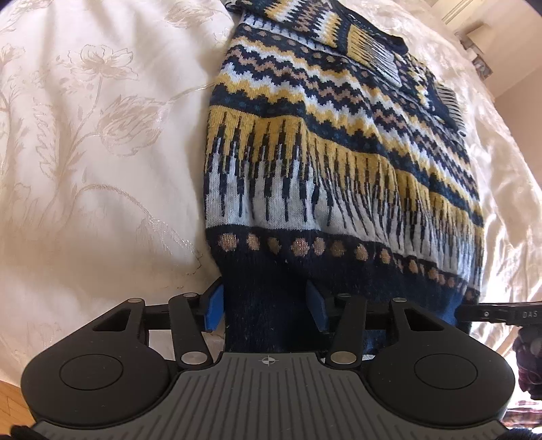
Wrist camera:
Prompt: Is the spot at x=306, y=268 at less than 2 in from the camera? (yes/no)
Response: No

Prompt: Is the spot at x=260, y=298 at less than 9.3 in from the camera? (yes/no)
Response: Yes

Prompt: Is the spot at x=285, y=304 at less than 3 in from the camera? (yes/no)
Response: No

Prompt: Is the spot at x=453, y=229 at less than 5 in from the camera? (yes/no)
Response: No

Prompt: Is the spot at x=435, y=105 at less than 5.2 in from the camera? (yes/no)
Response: No

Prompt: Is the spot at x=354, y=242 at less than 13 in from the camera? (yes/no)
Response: Yes

